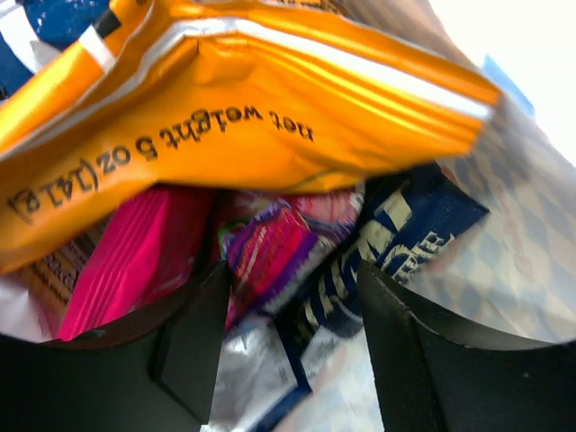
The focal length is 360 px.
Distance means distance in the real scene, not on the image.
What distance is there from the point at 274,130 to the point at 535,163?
0.388 feet

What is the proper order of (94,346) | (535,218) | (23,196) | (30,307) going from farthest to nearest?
(535,218), (30,307), (23,196), (94,346)

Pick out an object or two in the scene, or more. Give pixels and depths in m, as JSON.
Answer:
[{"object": "small magenta candy packet", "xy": [274, 247], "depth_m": 0.129}, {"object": "dark blue packet", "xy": [378, 243], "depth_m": 0.144}, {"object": "pink packet", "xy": [126, 261], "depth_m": 0.113}, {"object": "silver-backed packet", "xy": [261, 360], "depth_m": 0.161}, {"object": "orange-yellow chips packet", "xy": [225, 117], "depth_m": 0.107}]

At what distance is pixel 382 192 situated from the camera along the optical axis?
0.481 feet

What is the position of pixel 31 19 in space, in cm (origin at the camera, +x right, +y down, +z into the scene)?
(-8.5, -6.5, 11.3)

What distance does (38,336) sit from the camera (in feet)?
0.442

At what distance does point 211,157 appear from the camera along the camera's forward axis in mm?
111

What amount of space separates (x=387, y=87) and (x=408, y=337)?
0.065 m

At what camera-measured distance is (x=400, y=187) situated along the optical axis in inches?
5.61

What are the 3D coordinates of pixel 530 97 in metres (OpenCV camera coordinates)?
(0.099, -0.052, 0.147)

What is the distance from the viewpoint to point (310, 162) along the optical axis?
0.112 meters

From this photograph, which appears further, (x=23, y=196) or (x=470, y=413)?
(x=23, y=196)

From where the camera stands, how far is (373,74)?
0.309 ft

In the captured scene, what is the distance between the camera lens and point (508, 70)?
0.489 ft

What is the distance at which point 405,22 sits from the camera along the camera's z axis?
0.170 metres

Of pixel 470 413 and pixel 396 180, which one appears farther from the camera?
pixel 396 180

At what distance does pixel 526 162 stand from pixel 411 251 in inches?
2.60

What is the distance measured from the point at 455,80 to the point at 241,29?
60 millimetres
